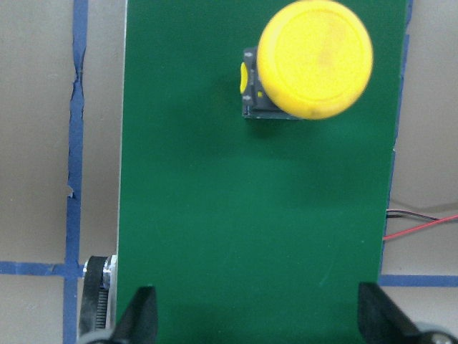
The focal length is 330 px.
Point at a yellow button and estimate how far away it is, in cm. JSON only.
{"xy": [315, 46], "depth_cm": 11.9}
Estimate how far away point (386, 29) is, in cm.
18.0
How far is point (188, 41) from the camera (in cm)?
17.2
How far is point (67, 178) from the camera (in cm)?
24.3
